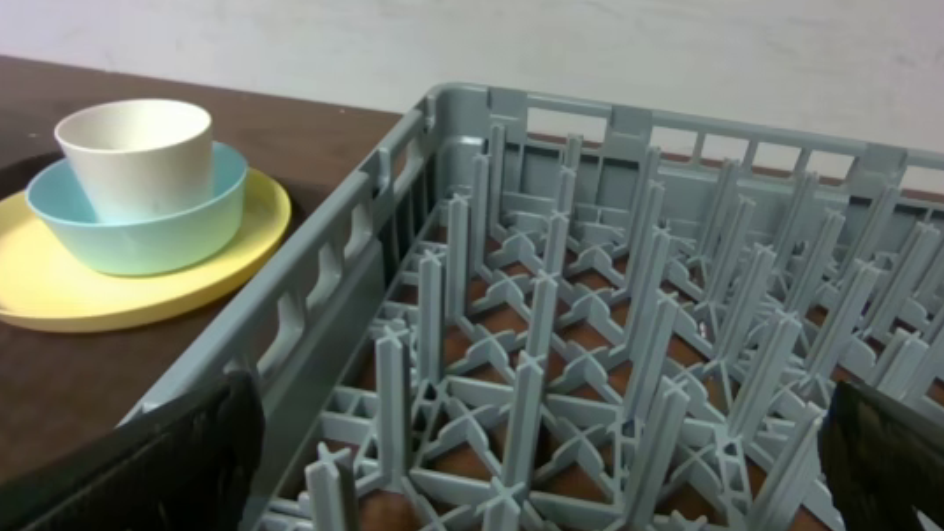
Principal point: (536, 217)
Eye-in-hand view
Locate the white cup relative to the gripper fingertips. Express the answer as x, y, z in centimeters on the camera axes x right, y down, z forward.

[-22.7, -5.8, 22.0]

